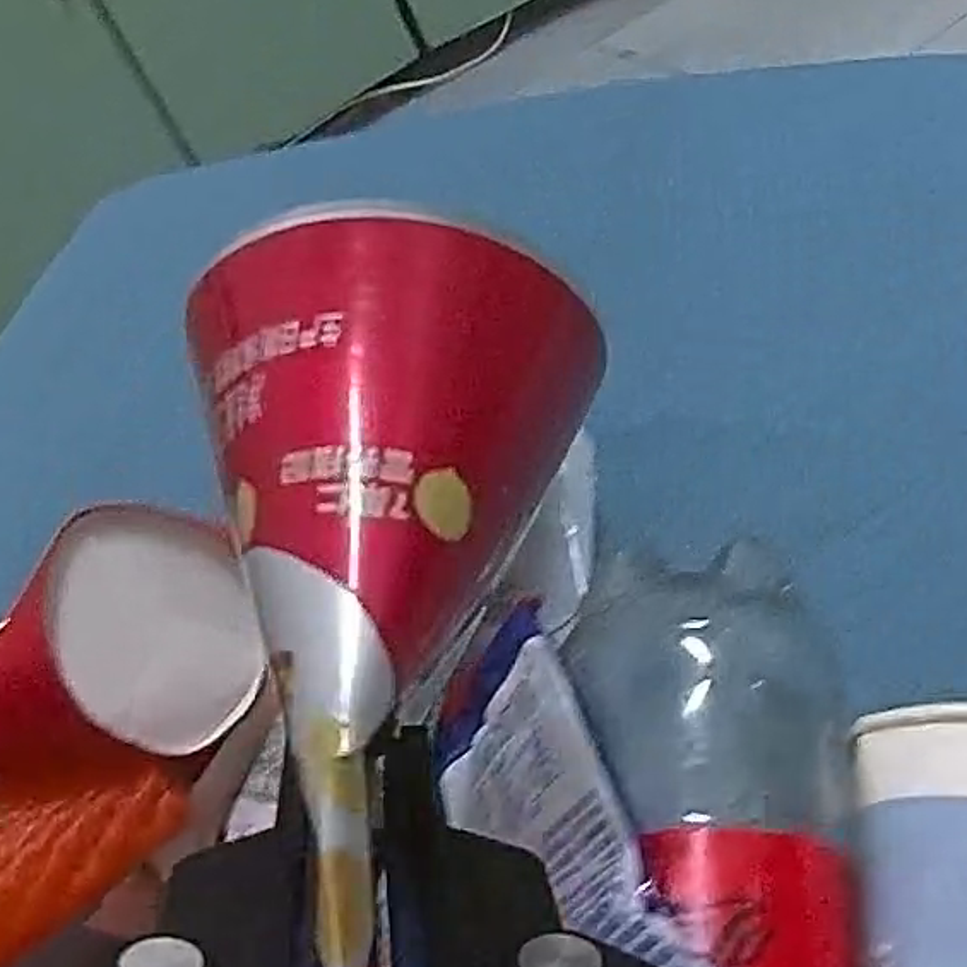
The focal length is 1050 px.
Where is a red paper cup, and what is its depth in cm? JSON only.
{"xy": [127, 639], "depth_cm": 21.2}
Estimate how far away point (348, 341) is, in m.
0.122
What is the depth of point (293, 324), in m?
0.125
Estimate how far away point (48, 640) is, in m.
0.204
